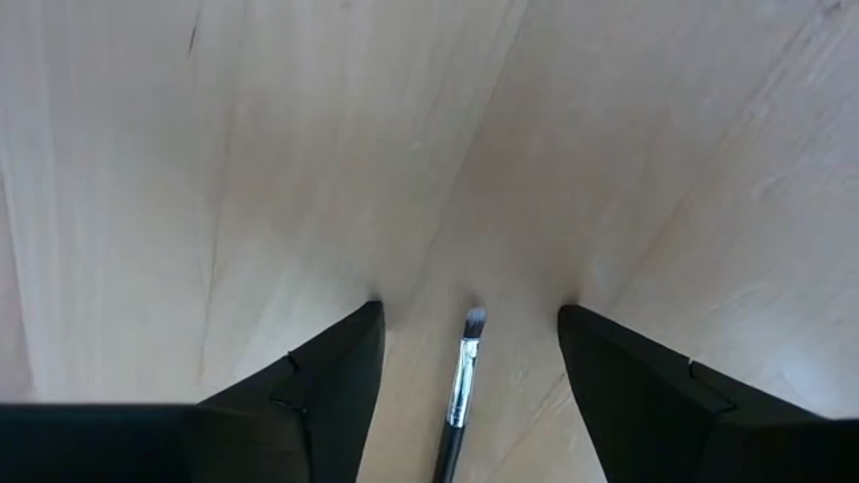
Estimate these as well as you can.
<question>Estimate how far the thin dark brush at pixel (462, 383) sits to the left or right of the gripper tips. Tell me briefly.</question>
<answer>About 0.3 cm to the left.</answer>
<question>please estimate depth for the thin dark brush at pixel (462, 383)
Tell me briefly.</question>
<answer>It's 10.8 cm away.</answer>
